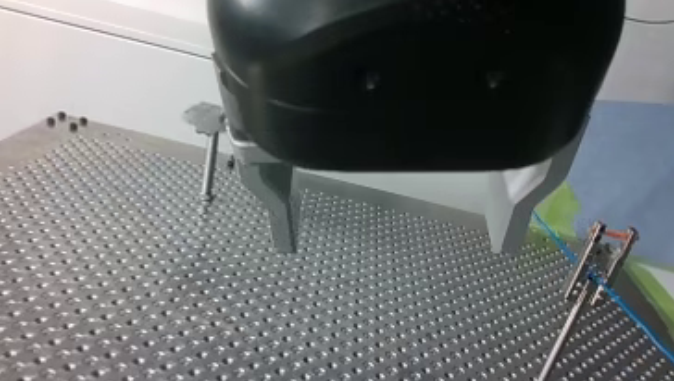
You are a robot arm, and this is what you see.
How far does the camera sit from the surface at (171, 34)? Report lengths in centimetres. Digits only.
128
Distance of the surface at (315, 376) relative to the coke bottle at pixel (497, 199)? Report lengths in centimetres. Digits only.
Not visible.
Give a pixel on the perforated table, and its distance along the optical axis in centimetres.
(91, 306), 45 centimetres
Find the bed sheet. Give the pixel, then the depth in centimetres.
No bed sheet in view.
